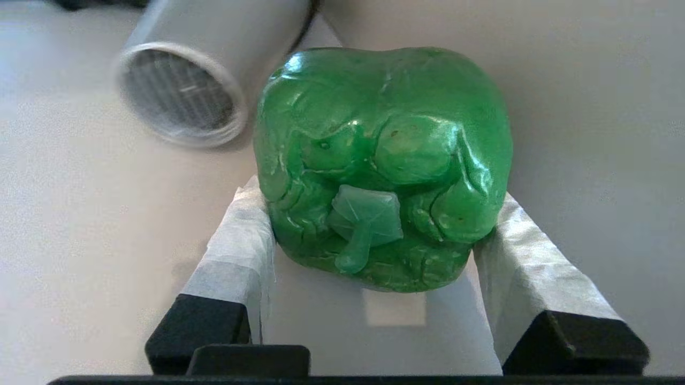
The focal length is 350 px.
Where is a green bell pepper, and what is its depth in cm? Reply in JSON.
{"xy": [382, 161], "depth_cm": 7.9}
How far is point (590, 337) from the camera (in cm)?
6.1
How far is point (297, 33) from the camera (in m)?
0.191
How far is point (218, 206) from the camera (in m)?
0.151
